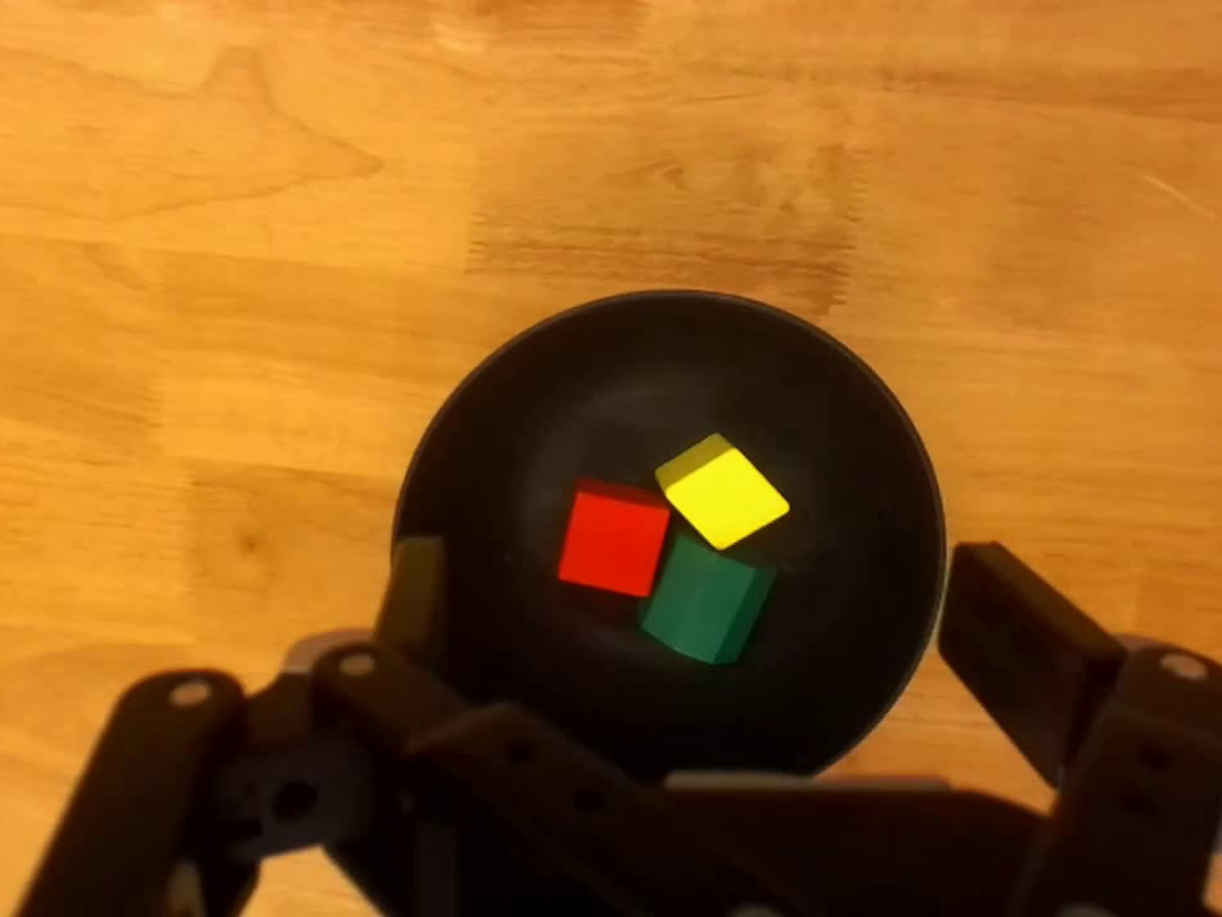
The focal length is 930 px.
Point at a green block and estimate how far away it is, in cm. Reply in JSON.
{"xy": [700, 609], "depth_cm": 32.8}
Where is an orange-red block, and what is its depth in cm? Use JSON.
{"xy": [621, 513], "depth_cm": 33.0}
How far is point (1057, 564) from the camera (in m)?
0.351
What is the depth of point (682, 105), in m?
0.323
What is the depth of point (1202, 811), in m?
0.084
